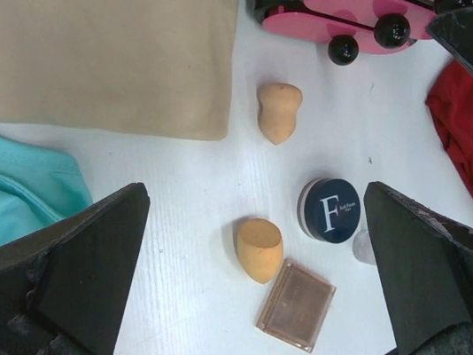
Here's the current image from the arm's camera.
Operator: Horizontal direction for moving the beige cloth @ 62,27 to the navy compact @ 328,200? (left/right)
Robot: Right
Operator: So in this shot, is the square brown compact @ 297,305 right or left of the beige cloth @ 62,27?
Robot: Right
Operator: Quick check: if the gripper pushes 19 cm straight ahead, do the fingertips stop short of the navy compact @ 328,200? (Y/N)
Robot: N
